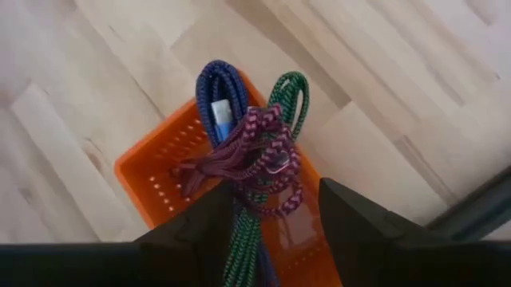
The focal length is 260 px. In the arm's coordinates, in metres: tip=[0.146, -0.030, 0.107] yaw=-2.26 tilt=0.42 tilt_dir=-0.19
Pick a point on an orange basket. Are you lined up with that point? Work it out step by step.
Orange basket: pixel (152, 179)
Spot straight below the gripper: (279, 187)
Gap right in the image ≈ -0.105 m
Gap up in the image ≈ -0.008 m (as if seen from straight overhead; perspective puts the point's pixel above the landing spot)
Image right, in the arm's axes = (cos(yaw), sin(yaw)) = (cos(-2.26), sin(-2.26)) = (-0.636, -0.772)
Image up, in the arm's axes = (-sin(yaw), cos(yaw)) = (0.772, -0.636)
Move = gap right × image right + gap up × image up = -0.105 × (-0.636, -0.772) + (-0.008) × (0.772, -0.636) = (0.061, 0.086) m
New position = tip + move = (0.146, -0.030) + (0.061, 0.086) = (0.207, 0.056) m
Length of the move = √(0.061² + 0.086²) = 0.105 m
Lined up (within 0.02 m)? 0.105 ≥ 0.02, so no
